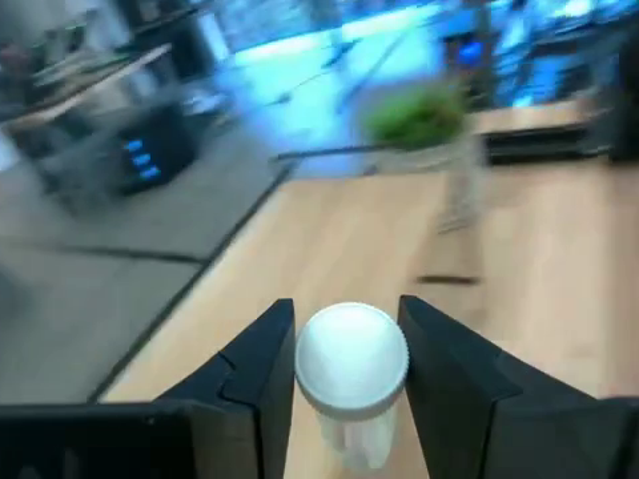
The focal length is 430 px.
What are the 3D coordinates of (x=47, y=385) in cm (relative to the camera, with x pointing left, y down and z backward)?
(118.6, 63.5, -181.3)

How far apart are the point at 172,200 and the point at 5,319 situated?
119.5cm

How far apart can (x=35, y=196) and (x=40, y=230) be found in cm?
59.3

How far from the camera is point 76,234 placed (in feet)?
9.71

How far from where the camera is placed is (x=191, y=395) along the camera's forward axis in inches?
2.37

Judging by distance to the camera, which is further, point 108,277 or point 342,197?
point 108,277

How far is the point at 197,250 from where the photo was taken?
2.27 m

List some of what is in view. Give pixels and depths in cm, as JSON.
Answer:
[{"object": "pale white-capped bottle", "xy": [352, 366], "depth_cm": 9.0}]

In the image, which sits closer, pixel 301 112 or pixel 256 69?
pixel 301 112

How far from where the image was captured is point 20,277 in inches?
107.00

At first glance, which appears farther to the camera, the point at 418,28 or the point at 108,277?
the point at 418,28

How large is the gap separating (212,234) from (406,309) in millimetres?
2328

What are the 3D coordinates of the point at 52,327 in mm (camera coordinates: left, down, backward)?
(1377, 456, -2153)

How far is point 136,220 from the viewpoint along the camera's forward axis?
9.302ft

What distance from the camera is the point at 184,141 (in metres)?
3.28

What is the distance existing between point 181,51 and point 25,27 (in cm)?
124.5

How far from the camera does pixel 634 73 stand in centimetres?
51.3

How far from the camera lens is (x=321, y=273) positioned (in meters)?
0.35
